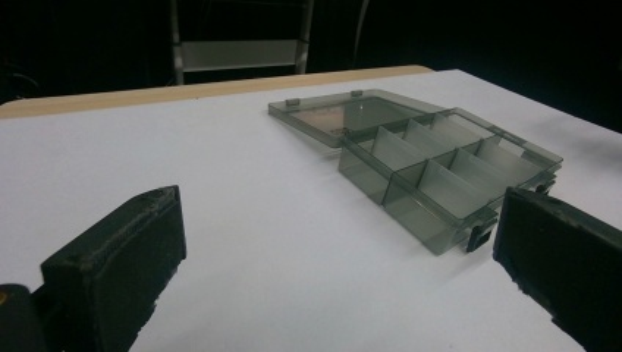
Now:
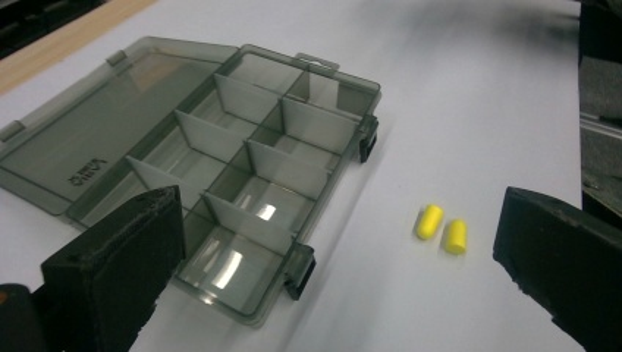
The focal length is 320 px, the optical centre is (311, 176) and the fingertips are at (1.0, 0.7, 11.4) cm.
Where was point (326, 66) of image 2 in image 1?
[515, 139]
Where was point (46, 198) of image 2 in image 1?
[319, 134]
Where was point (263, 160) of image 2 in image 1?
[462, 162]
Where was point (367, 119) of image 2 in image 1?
[546, 174]
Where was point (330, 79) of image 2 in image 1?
[518, 146]
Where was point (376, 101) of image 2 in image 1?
[555, 168]
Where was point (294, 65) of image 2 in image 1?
[490, 129]
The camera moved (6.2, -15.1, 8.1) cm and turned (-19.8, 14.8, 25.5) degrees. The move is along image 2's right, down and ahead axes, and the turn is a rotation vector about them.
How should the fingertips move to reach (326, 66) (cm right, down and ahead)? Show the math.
In image 1: (515, 139)
Lens distortion: small
Corrected for the turn = (515, 139) rotated by (19.8, -14.8, -25.5) degrees = (375, -41)
Parallax in y = -41 - 66 = -107 px
Pixels from centre = -41 - 176 = -217 px
Depth = (focal length × move down - pixels from centre × move ahead) / parallax = (320 × (-15.1) - (-217) × 8.1) / (-107) = (-4832 - (-1757.7)) / (-107) = -3074.3 / (-107) = 28.7 cm
Right of the camera = (x - centre x) × depth / focal length = (326 - 311) × 28.7 / 320 = 1.3 cm
Down from the camera = (y - centre y) × depth / focal length = (66 - 176) × 28.7 / 320 = -9.9 cm
From the fingertips = (right, down, depth) - fingertips = (1.3, -9.9, 28.7) - (1.0, 0.7, 11.4) = (0.3, -10.6, 17.3) cm
If I closed now, would that point be between the fingertips? no
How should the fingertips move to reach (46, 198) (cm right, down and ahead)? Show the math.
In image 1: (319, 134)
Lens distortion: small
Corrected for the turn = (319, 134) rotated by (19.8, -14.8, -25.5) degrees = (184, 31)
Parallax in y = 31 - 198 = -167 px
Pixels from centre = 31 - 176 = -145 px
Depth = (focal length × move down - pixels from centre × move ahead) / parallax = (320 × (-15.1) - (-145) × 8.1) / (-167) = (-4832 - (-1174.5)) / (-167) = -3657.5 / (-167) = 21.9 cm
Right of the camera ≈ -18.4 cm
Down from the camera ≈ 1.6 cm
From the fingertips = (right, down, depth) - fingertips = (-18.4, 1.6, 21.9) - (1.0, 0.7, 11.4) = (-19.4, 0.9, 10.5) cm
If I closed now, would that point be between the fingertips? no
